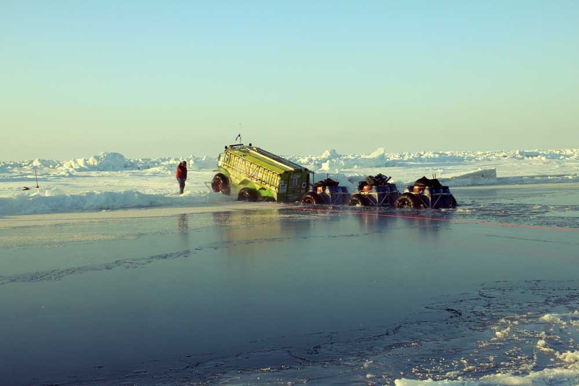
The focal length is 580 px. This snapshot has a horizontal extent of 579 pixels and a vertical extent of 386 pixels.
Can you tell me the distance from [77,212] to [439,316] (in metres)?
19.3

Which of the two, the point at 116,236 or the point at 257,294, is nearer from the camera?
the point at 257,294

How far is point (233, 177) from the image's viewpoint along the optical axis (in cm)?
2833

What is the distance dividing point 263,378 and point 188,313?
94.9 inches

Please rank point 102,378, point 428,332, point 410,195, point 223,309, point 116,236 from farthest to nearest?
point 410,195 > point 116,236 > point 223,309 > point 428,332 > point 102,378

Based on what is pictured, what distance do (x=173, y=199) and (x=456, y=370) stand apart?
23.9 metres

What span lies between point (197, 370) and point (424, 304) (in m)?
3.32

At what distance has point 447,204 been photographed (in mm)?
21984

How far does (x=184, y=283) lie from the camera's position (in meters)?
8.83

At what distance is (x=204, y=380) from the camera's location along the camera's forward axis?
190 inches

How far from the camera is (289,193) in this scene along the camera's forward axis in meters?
26.1

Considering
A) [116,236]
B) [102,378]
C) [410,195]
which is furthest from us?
[410,195]

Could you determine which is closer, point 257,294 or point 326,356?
point 326,356

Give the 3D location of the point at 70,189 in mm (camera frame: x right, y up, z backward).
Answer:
(-12960, 205, -34094)

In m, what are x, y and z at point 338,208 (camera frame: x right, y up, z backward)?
(1.97, -0.63, -23.17)

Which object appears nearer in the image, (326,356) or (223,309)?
(326,356)

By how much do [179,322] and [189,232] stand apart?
904 centimetres

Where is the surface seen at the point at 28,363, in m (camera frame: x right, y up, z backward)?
(-2.42, -1.59, -5.35)

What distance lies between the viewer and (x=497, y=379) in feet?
14.8

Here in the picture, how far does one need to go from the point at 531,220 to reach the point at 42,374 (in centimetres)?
1505

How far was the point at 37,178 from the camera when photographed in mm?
52625

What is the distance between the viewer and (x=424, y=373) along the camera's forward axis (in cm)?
481

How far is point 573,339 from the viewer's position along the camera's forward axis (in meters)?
5.64
